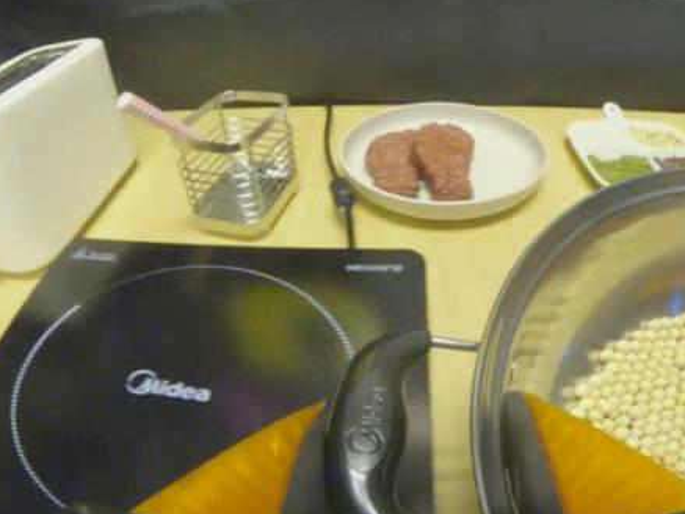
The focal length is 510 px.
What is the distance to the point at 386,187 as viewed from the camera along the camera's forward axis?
1.582ft

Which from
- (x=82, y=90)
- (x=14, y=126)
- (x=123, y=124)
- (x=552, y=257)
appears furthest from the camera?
(x=123, y=124)

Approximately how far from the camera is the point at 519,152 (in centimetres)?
52.4

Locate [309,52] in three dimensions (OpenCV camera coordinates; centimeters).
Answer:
(-5.0, -30.4, 61.3)

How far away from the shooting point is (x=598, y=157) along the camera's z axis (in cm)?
49.3

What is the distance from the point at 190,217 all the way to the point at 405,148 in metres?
0.244

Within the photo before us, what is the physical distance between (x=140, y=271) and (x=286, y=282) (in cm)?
11.5

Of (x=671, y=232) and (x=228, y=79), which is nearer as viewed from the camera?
(x=671, y=232)

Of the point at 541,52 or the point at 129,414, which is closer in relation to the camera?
the point at 129,414

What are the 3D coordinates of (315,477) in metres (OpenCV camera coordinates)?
(-0.009, 0.065, 0.118)

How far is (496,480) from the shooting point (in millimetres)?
116

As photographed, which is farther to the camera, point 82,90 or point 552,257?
point 82,90

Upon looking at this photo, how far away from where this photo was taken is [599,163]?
482 millimetres

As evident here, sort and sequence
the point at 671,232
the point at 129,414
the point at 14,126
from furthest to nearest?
the point at 14,126
the point at 129,414
the point at 671,232

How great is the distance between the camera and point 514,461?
0.113 m

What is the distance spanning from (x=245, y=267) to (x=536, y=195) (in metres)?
0.301

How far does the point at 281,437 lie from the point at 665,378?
0.588ft

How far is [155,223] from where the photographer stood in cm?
49.2

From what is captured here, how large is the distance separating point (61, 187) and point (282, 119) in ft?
0.782

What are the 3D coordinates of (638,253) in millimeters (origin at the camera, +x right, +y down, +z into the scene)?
(143, 2, 215)

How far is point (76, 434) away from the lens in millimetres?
243

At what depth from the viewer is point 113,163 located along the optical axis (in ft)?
1.748

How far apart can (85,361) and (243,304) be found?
116 millimetres
